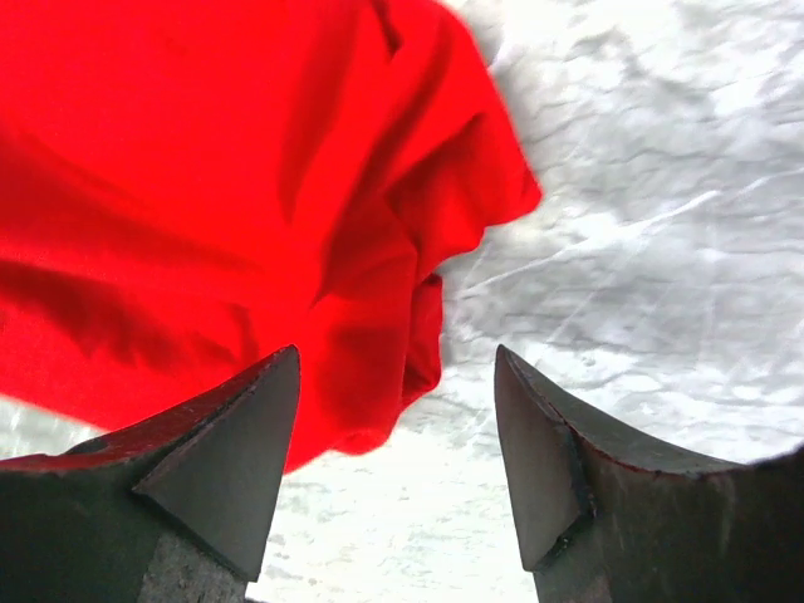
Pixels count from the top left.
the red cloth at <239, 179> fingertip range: 8.3 cm
